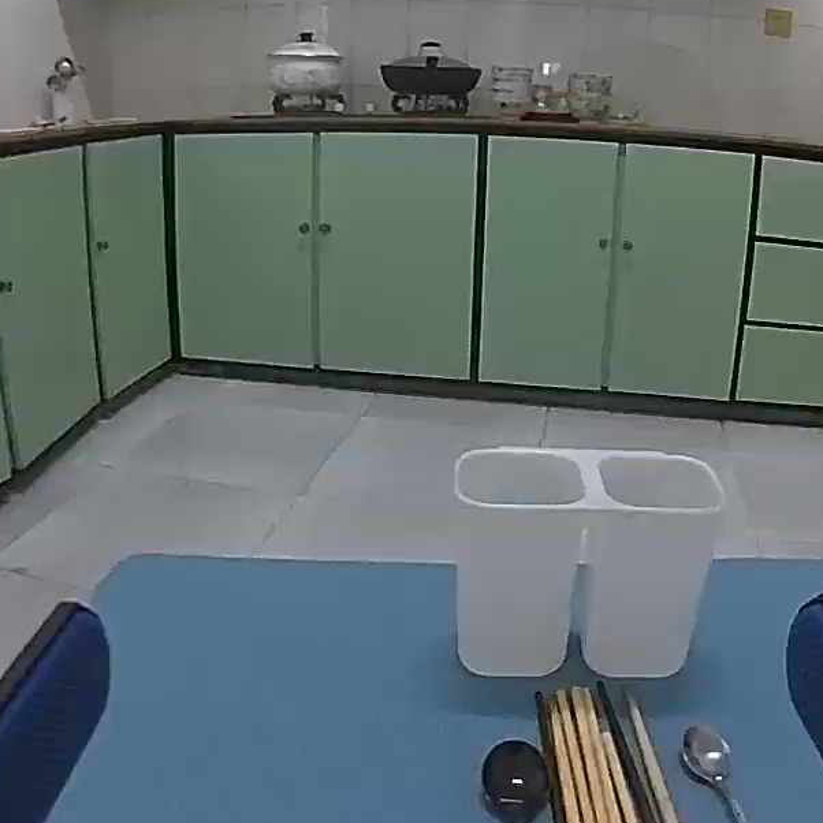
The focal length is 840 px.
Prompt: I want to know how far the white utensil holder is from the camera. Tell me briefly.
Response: The white utensil holder sits about 430 millimetres away.

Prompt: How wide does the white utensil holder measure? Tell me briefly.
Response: 141 millimetres

